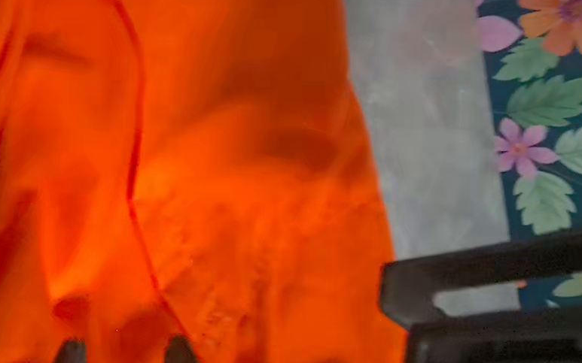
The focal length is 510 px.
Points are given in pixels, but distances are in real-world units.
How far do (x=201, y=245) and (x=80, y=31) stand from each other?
3.46 inches

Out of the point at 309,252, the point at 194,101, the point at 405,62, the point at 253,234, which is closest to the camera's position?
the point at 194,101

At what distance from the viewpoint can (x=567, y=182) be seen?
2.108ft

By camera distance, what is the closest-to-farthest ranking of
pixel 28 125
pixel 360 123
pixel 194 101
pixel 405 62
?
pixel 28 125, pixel 194 101, pixel 360 123, pixel 405 62

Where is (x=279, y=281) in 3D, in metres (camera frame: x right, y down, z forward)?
(-0.007, 0.037, 0.221)

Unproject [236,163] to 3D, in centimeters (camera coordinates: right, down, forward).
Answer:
(-2.2, -0.6, 20.2)

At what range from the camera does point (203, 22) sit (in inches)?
6.91

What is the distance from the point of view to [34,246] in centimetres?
12.0

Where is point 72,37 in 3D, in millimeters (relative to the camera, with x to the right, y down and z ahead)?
(-60, -37, 128)

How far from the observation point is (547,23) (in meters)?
0.60

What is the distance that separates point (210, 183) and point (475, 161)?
39.0 cm

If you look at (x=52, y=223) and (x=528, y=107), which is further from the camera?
(x=528, y=107)

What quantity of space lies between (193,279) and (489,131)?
1.469 feet

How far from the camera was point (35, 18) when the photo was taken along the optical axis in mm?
118

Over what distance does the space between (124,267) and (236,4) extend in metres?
0.10

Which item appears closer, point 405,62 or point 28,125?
point 28,125

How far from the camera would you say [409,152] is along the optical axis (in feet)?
1.33

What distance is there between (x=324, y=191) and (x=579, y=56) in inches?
17.87

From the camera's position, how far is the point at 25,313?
11.6cm

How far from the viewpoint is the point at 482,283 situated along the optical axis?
182 mm

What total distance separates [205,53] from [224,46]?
0.041ft

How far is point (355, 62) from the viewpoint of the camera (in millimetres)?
337

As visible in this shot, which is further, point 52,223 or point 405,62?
point 405,62
